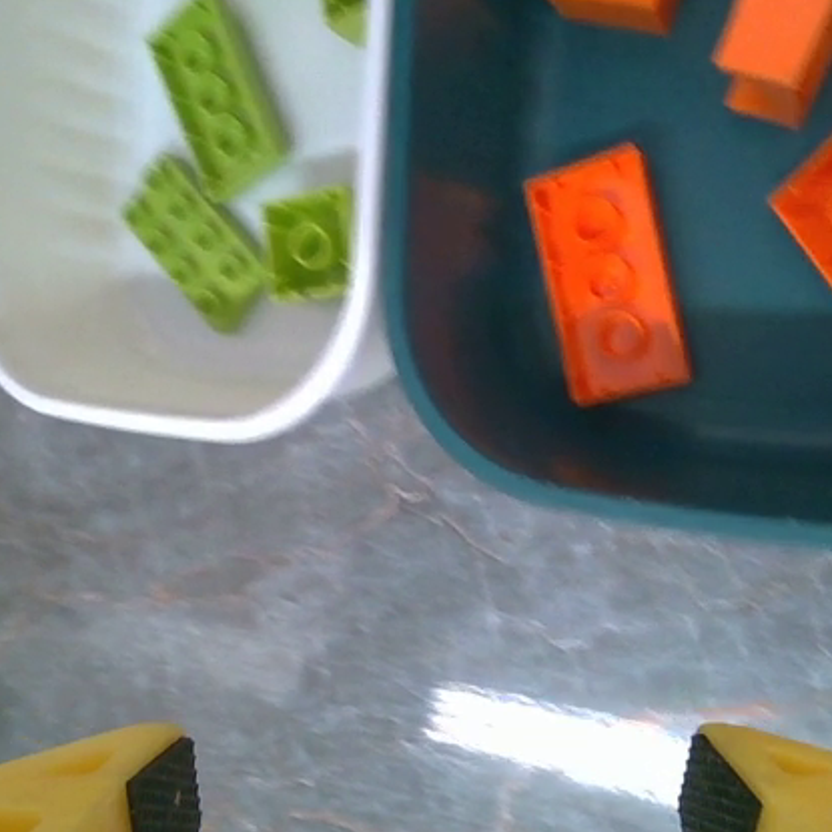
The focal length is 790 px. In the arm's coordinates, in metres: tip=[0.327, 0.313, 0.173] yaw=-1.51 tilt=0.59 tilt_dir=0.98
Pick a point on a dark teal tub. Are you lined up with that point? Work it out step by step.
Dark teal tub: at (688, 500)
Where the gripper would land: (684, 535)
Gap right in the image ≈ 0.012 m
Gap up in the image ≈ 0.019 m
Image right, in the arm's axes = (cos(yaw), sin(yaw)) = (cos(-1.51), sin(-1.51)) = (0.061, -0.998)
Image up, in the arm's axes = (-sin(yaw), cos(yaw)) = (0.998, 0.061)
Move = gap right × image right + gap up × image up = 0.012 × (0.061, -0.998) + 0.019 × (0.998, 0.061) = (0.020, -0.011) m
Goal = tip + move = (0.327, 0.313) + (0.020, -0.011) = (0.347, 0.302) m
Distance to move = √(0.020² + (-0.011)²) = 0.023 m
Lined up (within 0.02 m)? 0.023 ≥ 0.02, so no
